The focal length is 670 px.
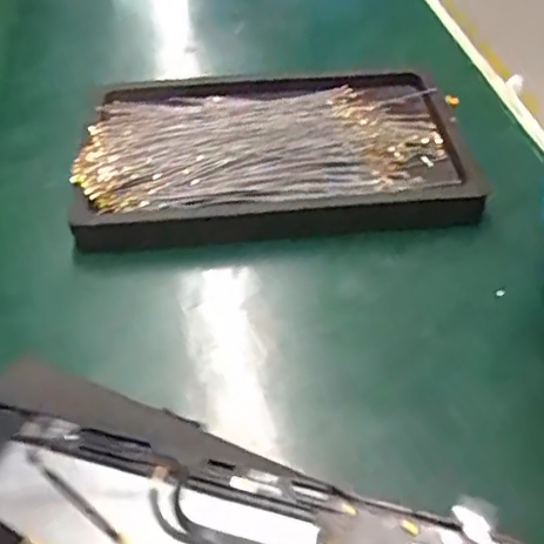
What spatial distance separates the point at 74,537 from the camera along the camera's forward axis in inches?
9.30

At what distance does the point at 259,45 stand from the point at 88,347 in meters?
0.697

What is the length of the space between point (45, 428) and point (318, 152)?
0.753 feet

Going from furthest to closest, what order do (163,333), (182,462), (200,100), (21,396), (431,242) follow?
(200,100) → (431,242) → (163,333) → (21,396) → (182,462)

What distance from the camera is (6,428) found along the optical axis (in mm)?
274

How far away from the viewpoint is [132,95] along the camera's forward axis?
1.555 feet

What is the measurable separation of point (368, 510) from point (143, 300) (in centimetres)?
18.9

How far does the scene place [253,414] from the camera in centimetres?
31.1

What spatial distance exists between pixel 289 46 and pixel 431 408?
766 mm

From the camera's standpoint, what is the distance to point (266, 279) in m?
0.372

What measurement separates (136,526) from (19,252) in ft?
0.709

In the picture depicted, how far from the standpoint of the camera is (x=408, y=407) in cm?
30.9

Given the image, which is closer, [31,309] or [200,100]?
[31,309]

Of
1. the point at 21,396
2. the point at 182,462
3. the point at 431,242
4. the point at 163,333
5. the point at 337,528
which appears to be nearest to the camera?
the point at 337,528

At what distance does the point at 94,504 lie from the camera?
245 mm

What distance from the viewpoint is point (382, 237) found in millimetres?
397

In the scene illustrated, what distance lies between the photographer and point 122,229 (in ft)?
1.249

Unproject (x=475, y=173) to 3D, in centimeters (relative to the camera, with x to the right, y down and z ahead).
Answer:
(12.5, -6.1, 40.8)

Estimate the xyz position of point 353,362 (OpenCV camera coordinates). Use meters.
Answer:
(0.041, 0.045, 0.333)

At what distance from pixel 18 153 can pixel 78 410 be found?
26.0 centimetres

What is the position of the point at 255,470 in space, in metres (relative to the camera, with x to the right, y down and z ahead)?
(-0.006, 0.072, 0.242)

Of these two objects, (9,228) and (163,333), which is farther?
(9,228)

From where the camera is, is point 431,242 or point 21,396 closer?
point 21,396
